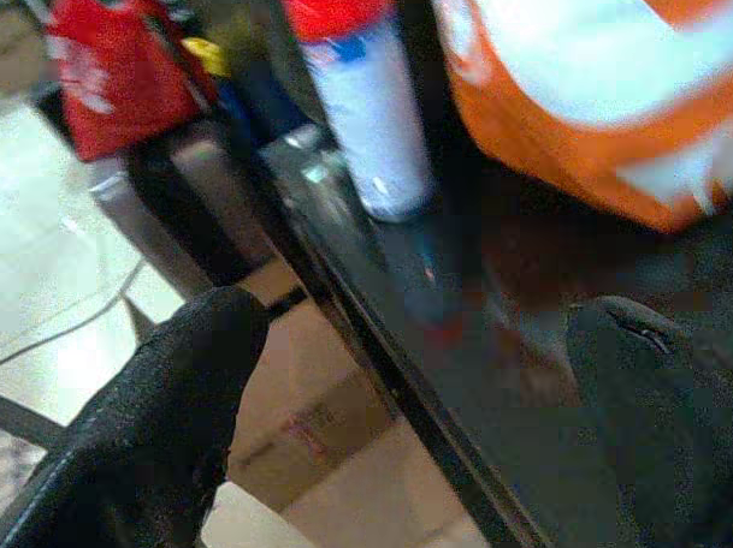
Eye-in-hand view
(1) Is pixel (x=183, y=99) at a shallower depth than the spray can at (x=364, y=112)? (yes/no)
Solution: No.
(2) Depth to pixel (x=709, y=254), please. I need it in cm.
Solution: Approx. 29.7 centimeters.
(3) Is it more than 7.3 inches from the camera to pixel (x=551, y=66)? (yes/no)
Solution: Yes.
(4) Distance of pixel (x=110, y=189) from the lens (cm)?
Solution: Approx. 84.4 centimeters.
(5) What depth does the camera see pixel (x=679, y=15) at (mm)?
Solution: Approx. 227 millimeters.
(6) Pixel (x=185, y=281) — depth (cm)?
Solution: Approx. 97.9 centimeters.
